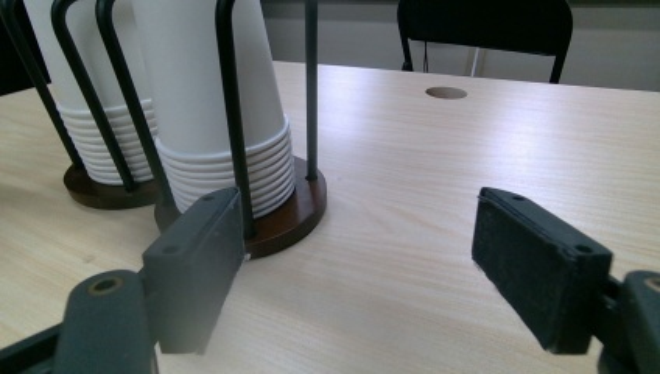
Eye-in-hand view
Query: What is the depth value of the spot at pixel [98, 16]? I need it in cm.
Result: Estimated at 15.3 centimetres.
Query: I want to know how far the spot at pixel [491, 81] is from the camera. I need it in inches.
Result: 17.6 inches from the camera.
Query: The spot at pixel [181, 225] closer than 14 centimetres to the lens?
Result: Yes.
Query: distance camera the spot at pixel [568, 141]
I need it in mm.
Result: Estimated at 296 millimetres.
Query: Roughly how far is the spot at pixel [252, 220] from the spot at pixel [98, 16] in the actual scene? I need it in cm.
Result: Best guess: 11.8 centimetres.
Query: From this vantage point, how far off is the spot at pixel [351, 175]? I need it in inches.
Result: Roughly 10.1 inches from the viewpoint.
